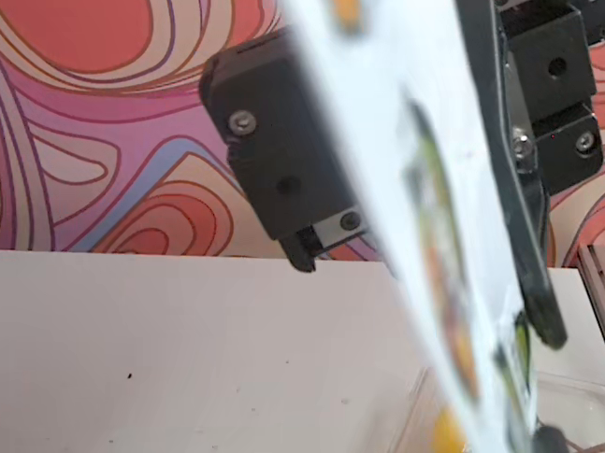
Question: Can you tell how far the point at [54, 298] is from the camera?
Answer: 75.6 centimetres

Question: Depth reading at the point at [584, 58]?
Answer: 18.5 centimetres

Question: Guess how far the point at [60, 195] is from the lens.
Answer: 87.7 centimetres

Question: For the point at [87, 197] and the point at [6, 312], how much farther from the camera is the first?
Answer: 12.9 centimetres

Question: Camera-to-point at [164, 85] range?
Answer: 79.0 centimetres

